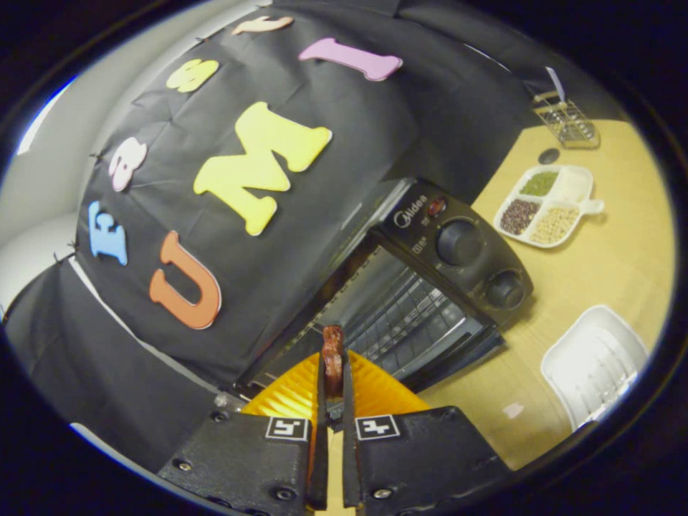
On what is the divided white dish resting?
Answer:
The divided white dish is resting on the light wooden table.
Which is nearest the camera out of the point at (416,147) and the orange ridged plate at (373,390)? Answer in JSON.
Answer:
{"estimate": "orange ridged plate at (373,390)"}
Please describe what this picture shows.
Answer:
The picture shows a fisheye view of a gripper holding a small reddish-brown item in front of a black Midea toaster oven on a wooden table, with a divided dish of grains or beans, a white tray and a wire holder to the right and colourful letters on a black cloth to the left.
